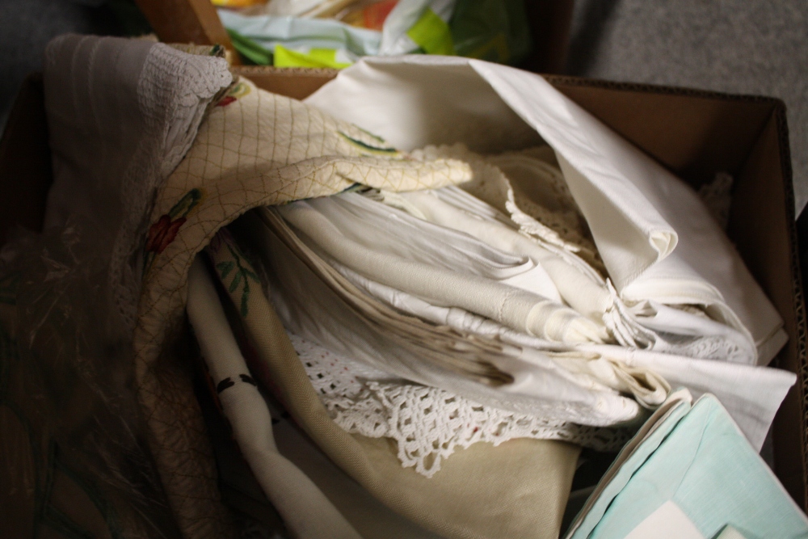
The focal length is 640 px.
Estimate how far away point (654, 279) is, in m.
0.369
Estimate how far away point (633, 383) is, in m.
0.334
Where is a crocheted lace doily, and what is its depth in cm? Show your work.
Position in the image: (425, 414)
Edges: (311, 382), (619, 448)
Span in the image = √((619 − 311)² + (448 − 382)²) = 315 px
Real span ≈ 17.7 cm
Distance from the camera = focal length × real span ÷ span in the image = 640 × 17.7 ÷ 315 = 36.0 cm
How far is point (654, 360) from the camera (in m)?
0.342
